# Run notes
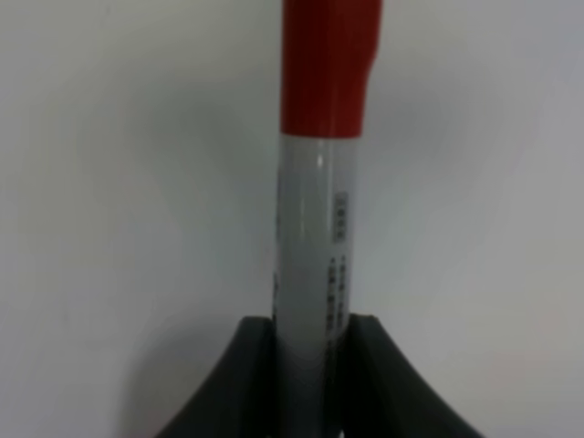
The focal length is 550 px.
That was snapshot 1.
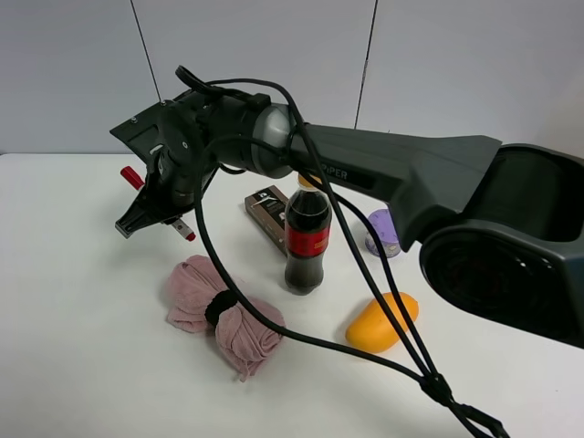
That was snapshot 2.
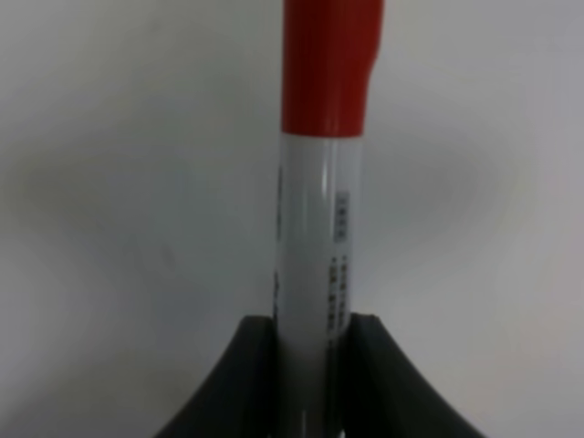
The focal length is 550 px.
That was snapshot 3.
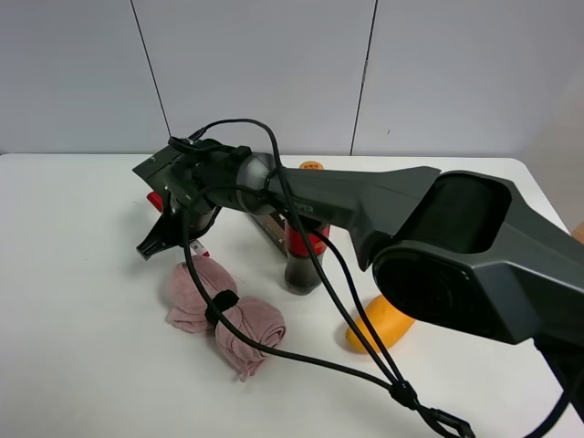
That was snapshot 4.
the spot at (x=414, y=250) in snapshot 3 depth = 18.7 centimeters.
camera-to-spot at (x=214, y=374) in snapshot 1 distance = 9.3 centimeters.
